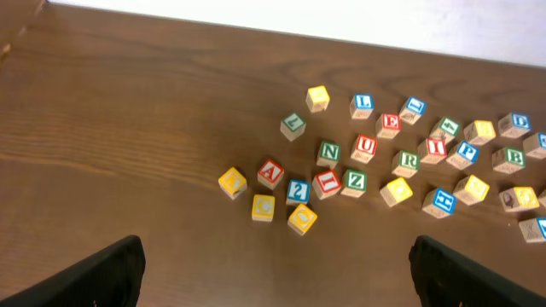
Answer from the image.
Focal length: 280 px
Input: side-to-side offset of the wooden block near (471, 190) from fingertips
Use cm. Count right as positive.
Output: +29.4
Input: In order to align with the wooden cube near (440, 200), should the arm translate left or right?
Output: right
Input: Determine if the end effector, advanced 40 centimeters along its pointing direction, would still be short of the wooden cube near (440, 200). Write 1 for yes and 0 for no.
Output: 0
Input: how much further does the gripper need to advance to be level with the wooden block near (471, 190)
Use cm.
Output: 27.6
